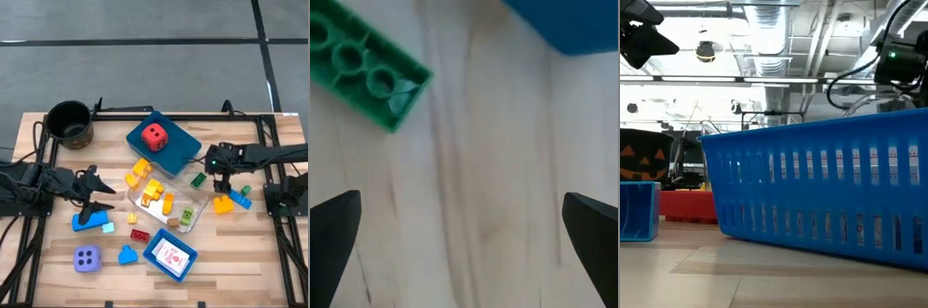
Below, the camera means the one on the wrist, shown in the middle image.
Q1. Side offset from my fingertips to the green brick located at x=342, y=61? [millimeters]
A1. left: 50 mm

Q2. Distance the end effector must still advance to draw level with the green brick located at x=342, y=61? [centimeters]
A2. about 2.5 cm

